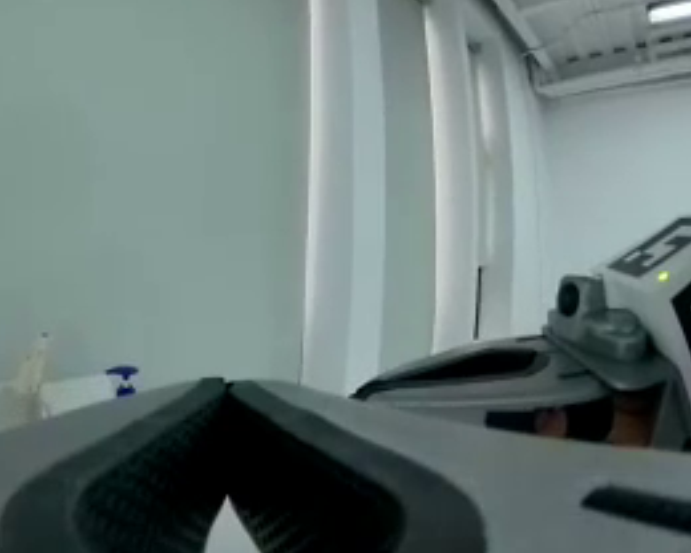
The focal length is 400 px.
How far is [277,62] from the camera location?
4.159 ft

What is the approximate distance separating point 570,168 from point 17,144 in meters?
4.546

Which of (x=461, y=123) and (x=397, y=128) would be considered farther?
(x=461, y=123)

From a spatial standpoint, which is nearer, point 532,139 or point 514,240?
point 514,240

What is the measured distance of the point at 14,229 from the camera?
2.195 ft

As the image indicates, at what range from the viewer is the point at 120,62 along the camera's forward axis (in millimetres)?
805

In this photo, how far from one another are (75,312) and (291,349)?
815 millimetres

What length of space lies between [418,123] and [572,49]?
8.875 ft

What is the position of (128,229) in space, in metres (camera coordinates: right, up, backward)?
(-0.544, 0.105, -0.906)

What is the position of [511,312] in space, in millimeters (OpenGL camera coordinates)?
(1235, -286, -3078)

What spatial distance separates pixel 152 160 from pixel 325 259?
748 millimetres

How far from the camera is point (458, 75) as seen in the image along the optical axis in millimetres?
2218

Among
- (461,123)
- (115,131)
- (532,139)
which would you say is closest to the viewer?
(115,131)

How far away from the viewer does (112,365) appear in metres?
0.917

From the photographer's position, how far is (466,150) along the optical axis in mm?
2271

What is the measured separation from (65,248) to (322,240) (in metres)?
0.918

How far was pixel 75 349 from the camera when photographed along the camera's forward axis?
0.828m

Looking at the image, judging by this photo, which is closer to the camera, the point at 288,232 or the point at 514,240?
the point at 288,232

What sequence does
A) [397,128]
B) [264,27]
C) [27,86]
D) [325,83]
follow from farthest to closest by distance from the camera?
[397,128], [325,83], [264,27], [27,86]

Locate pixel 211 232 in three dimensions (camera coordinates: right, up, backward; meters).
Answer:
(-0.391, 0.123, -1.126)

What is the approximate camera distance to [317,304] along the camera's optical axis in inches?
60.15

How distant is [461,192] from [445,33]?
97.4 centimetres

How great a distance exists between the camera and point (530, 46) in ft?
10.873
